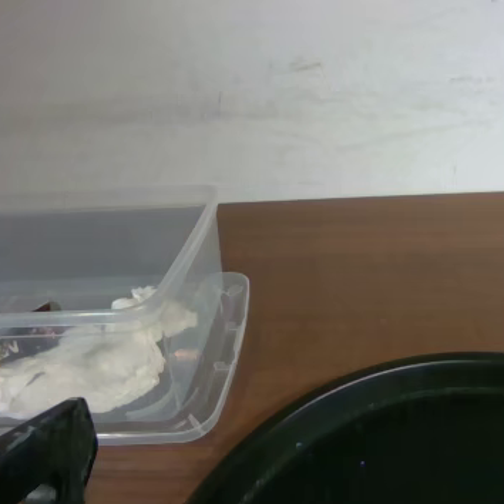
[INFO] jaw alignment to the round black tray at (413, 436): right 5.8 cm, down 15.4 cm
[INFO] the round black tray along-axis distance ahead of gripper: 13.8 cm
